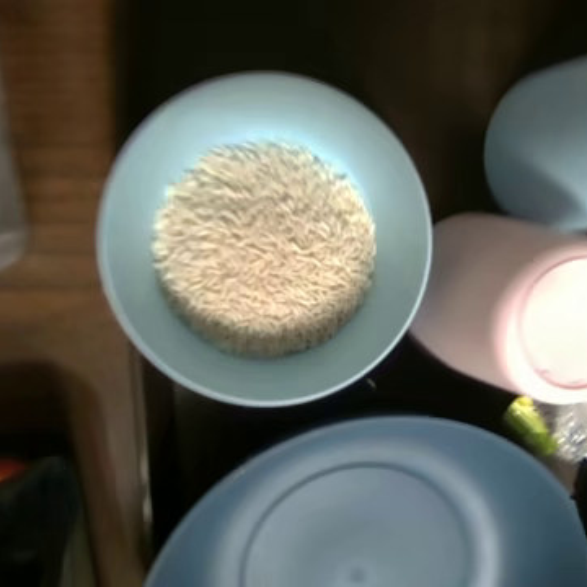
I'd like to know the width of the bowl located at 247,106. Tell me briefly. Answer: roughly 4.6 inches
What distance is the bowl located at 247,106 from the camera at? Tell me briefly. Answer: Close to 7.9 inches.
